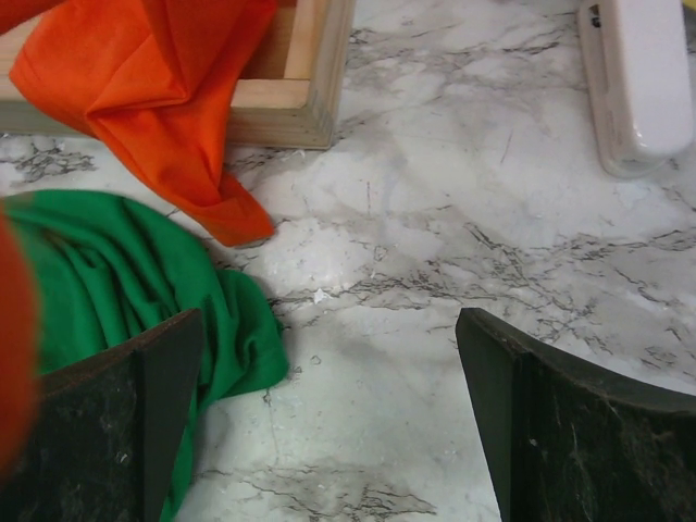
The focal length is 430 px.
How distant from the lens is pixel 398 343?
0.240 meters

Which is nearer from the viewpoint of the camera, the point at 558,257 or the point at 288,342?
the point at 558,257

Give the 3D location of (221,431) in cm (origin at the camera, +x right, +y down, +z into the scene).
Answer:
(-7.7, 10.0, 25.4)

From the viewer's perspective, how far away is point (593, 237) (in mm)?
227

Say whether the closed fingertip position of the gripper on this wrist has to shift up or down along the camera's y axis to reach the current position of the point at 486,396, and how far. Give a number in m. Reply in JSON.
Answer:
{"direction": "down", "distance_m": 0.020}

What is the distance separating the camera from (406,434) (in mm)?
232

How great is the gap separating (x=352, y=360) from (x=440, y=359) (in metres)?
0.049

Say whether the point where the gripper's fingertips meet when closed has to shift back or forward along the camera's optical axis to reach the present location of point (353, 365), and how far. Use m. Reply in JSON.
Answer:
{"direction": "forward", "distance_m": 0.094}

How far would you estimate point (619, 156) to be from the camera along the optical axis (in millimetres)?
211

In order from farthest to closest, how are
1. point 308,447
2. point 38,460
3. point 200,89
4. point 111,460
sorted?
1. point 308,447
2. point 200,89
3. point 111,460
4. point 38,460

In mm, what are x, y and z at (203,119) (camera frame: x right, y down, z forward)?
(-76, -75, 223)

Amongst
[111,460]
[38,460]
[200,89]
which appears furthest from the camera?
[200,89]

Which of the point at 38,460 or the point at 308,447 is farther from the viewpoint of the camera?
the point at 308,447

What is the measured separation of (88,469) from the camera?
81 millimetres

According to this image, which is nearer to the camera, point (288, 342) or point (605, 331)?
point (605, 331)

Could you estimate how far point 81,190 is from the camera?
0.278m

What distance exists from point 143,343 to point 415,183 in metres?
0.182

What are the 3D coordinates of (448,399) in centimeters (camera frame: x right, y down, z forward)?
(5.3, 7.4, 23.0)

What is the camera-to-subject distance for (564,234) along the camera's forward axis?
9.05 inches

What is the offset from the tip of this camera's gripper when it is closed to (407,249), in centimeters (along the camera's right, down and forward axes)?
(4.0, -2.6, 9.7)

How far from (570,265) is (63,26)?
0.331 m

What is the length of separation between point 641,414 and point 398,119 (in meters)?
0.228

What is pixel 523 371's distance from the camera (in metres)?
0.096

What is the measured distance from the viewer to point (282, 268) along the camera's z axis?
26.0cm

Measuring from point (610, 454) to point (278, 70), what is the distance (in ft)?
0.813

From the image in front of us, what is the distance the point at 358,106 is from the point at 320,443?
0.662 feet

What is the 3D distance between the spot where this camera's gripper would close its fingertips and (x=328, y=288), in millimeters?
104
